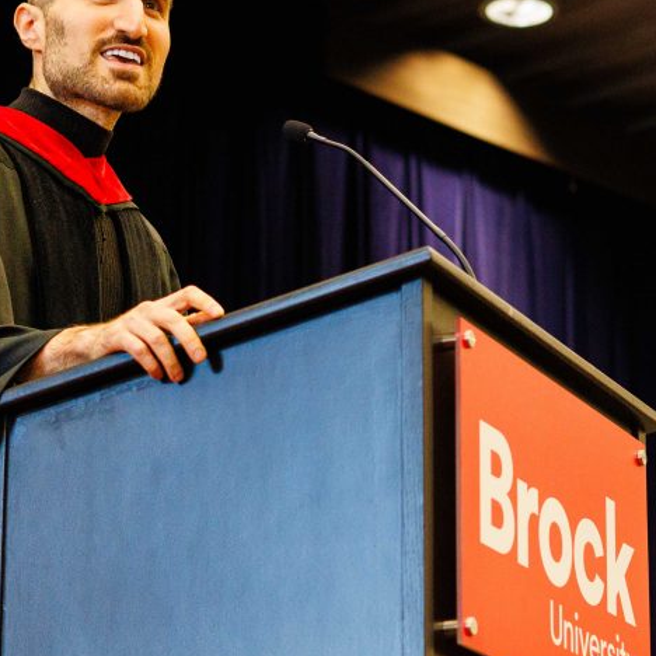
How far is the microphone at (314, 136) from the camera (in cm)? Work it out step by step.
Edges: (284, 122), (472, 266)
Real size across the line of sight ≈ 30.2 cm
Size in the image = √((472 − 284)² + (266 − 122)²) = 237 px
Focal length ≈ 4270 px
Depth = focal length × real size ÷ size in the image = 4270 × 30.2 ÷ 237 = 544.1 cm
